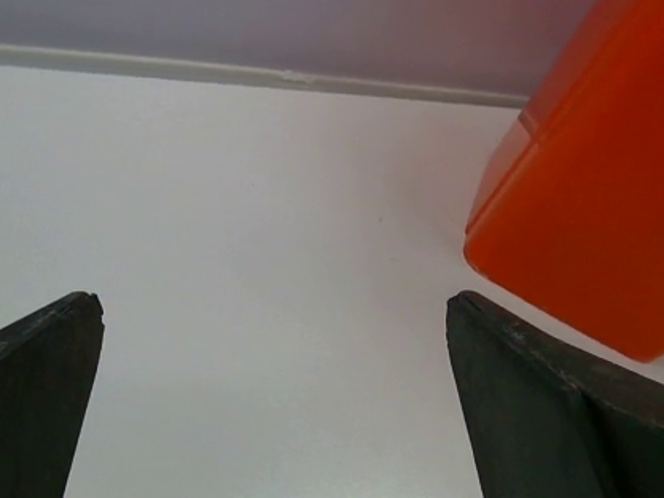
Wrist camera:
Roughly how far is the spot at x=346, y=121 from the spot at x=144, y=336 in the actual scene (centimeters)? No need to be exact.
The real-world distance between the spot at x=346, y=121 and the spot at x=144, y=336 is approximately 36 centimeters.
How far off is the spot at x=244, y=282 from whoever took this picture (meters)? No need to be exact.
Seen from the camera, the spot at x=244, y=282 lies at a depth of 0.53 meters.
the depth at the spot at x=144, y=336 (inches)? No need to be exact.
The depth of the spot at x=144, y=336 is 19 inches.
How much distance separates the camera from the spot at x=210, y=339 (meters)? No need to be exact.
From the viewpoint of this photo, the spot at x=210, y=339 is 0.49 meters away.
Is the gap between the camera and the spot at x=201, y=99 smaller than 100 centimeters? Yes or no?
yes
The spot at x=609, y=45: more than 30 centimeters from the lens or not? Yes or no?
yes
